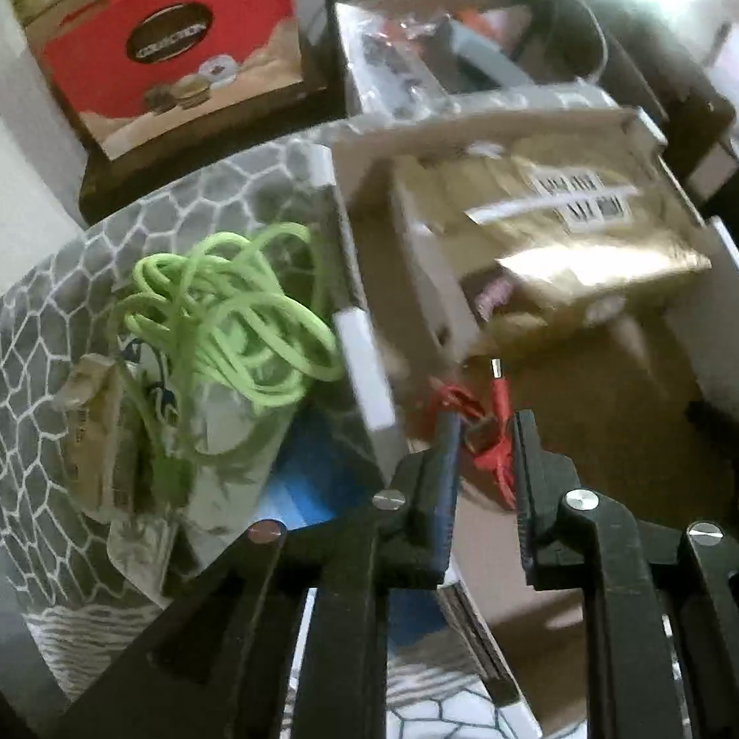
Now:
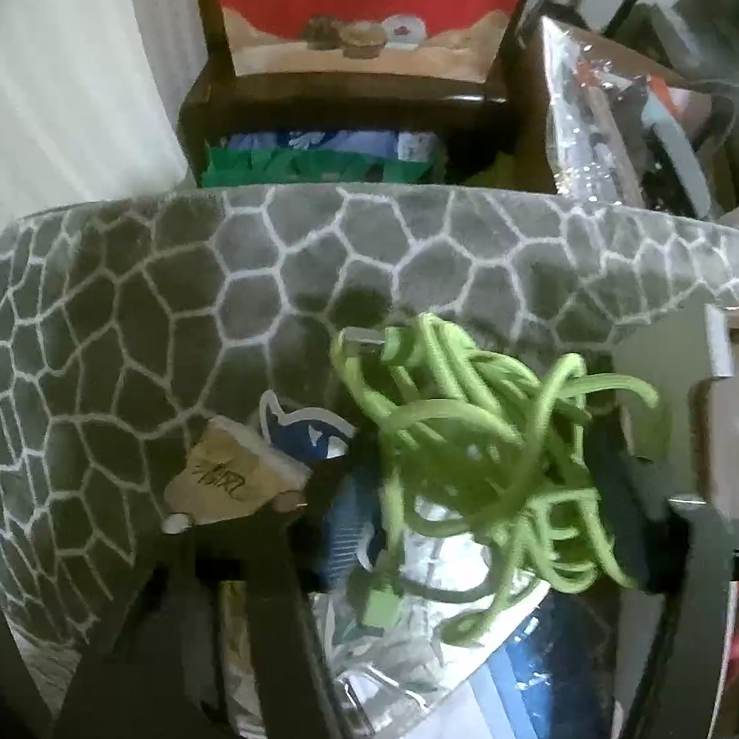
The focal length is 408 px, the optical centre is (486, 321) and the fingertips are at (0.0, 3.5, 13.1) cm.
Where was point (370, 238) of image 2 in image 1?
[157, 221]
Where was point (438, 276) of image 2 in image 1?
[198, 225]
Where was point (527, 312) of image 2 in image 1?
[254, 223]
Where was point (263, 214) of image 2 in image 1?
[103, 236]
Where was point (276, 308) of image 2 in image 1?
[114, 284]
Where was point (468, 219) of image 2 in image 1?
[213, 181]
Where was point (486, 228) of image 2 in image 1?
[226, 181]
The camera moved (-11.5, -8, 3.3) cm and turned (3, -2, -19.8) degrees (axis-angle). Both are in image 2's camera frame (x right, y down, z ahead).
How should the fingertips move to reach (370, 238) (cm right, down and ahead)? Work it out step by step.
In image 1: (157, 221)
Lens distortion: too large to triangulate
Depth by eye ≈ 16.0 cm
Right of the camera ≈ -4.7 cm
Down from the camera ≈ -3.4 cm
Offset = (right, down, depth) − fingertips = (-4.7, -3.4, 16.0) − (0.0, 3.5, 13.1) = (-4.7, -6.9, 2.9) cm
Between the fingers? no
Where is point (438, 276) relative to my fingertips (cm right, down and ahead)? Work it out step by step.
In image 1: (198, 225)
Lens distortion: too large to triangulate
Depth by eye ≈ 16.4 cm
Right of the camera = (x − centre x) × depth / focal length = (438 − 486) × 16.4 / 408 = -1.9 cm
Down from the camera = (y − centre y) × depth / focal length = (276 − 321) × 16.4 / 408 = -1.8 cm
Offset = (right, down, depth) − fingertips = (-1.9, -1.8, 16.4) − (0.0, 3.5, 13.1) = (-1.9, -5.3, 3.3) cm
Between the fingers? no
